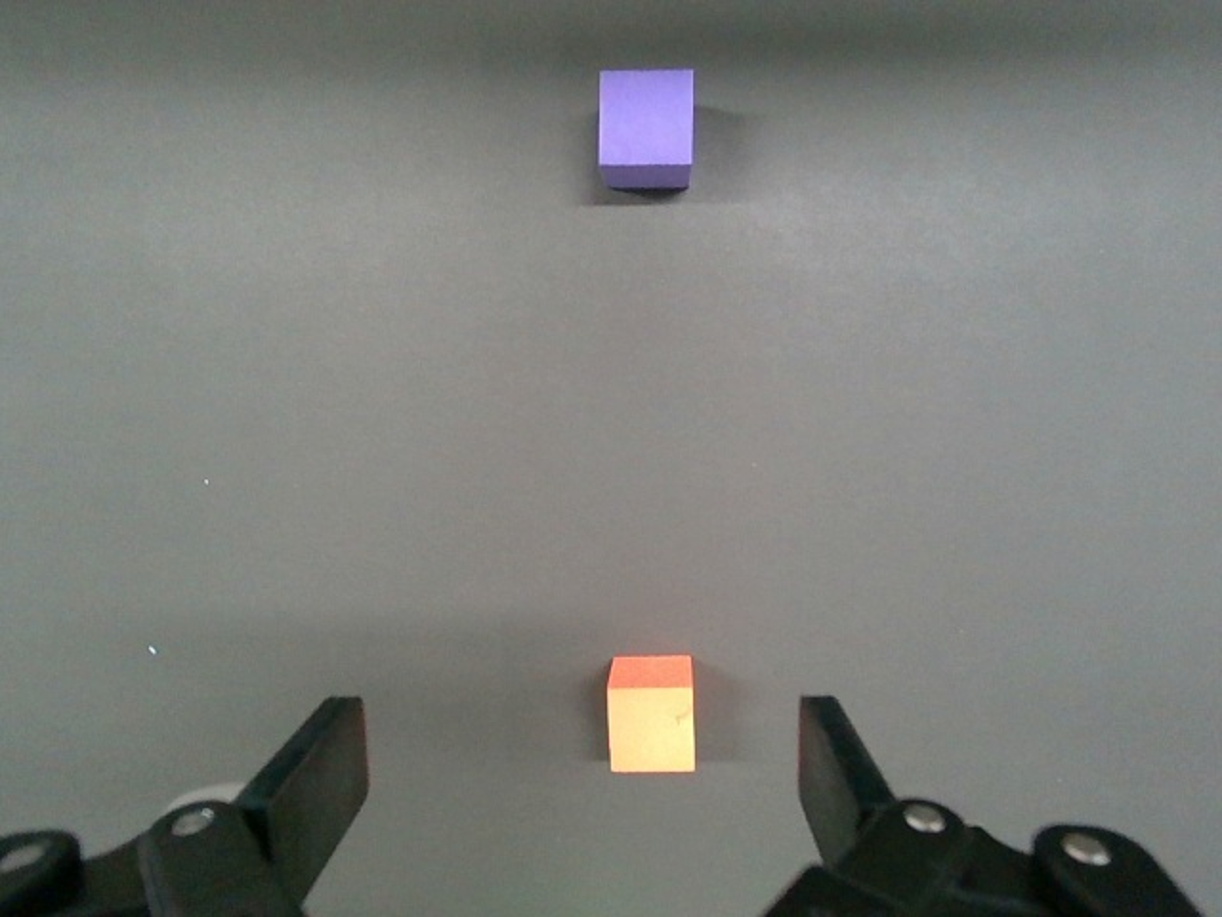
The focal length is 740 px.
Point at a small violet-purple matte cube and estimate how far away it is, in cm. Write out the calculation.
Pixel: (646, 106)
Opposite edges: (647, 71), (647, 188)
Apparent size = 188 − 71 = 117 px
True size ≈ 7.4 cm
Depth = focal length × true size / apparent size = 740 × 7.4 / 117 = 46.8 cm
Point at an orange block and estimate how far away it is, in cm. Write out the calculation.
Pixel: (652, 696)
Opposite edges: (649, 658), (652, 771)
Apparent size = √((652 − 649)² + (771 − 658)²) = 113 px
True size ≈ 8.0 cm
Depth = focal length × true size / apparent size = 740 × 8.0 / 113 = 52.4 cm
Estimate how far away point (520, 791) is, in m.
0.60
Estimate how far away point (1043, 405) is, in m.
0.54
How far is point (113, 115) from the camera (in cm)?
56.1
